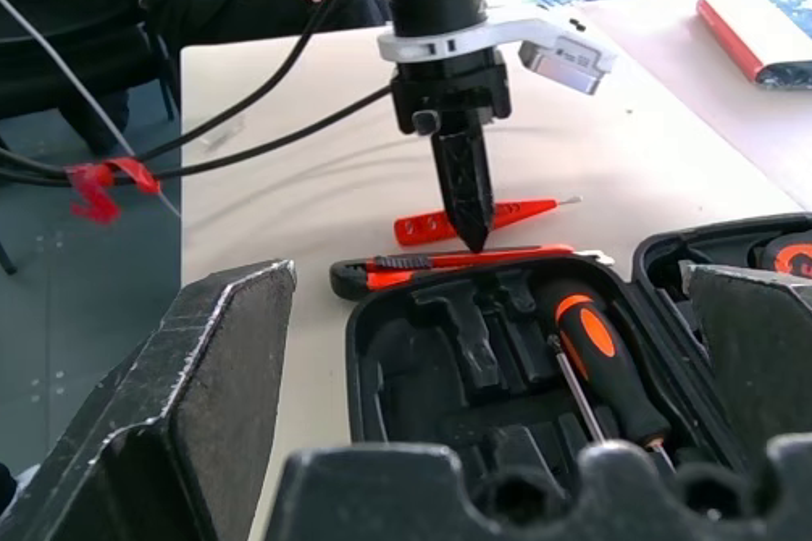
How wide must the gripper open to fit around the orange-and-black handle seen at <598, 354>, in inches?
around 0.9 in
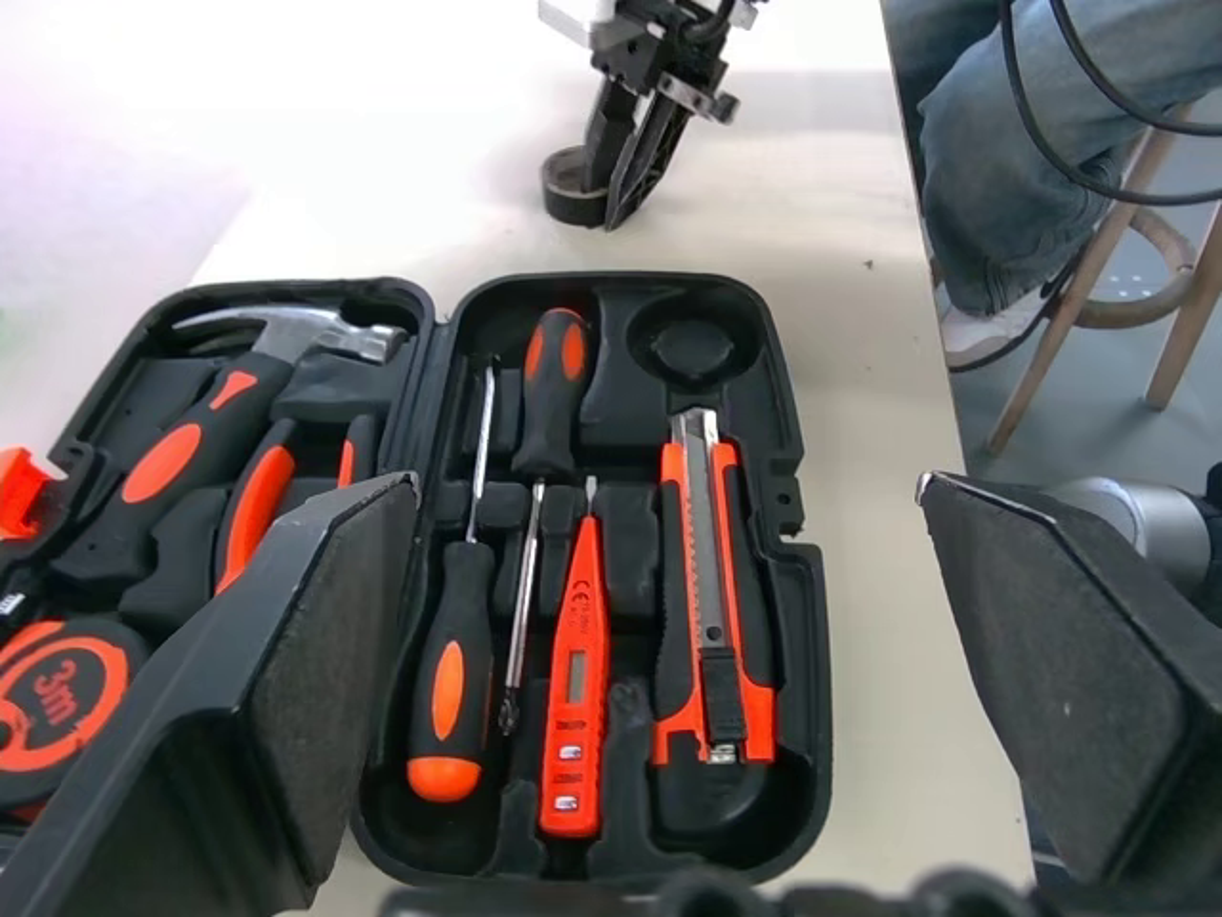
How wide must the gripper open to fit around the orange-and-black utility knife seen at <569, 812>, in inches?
around 0.7 in
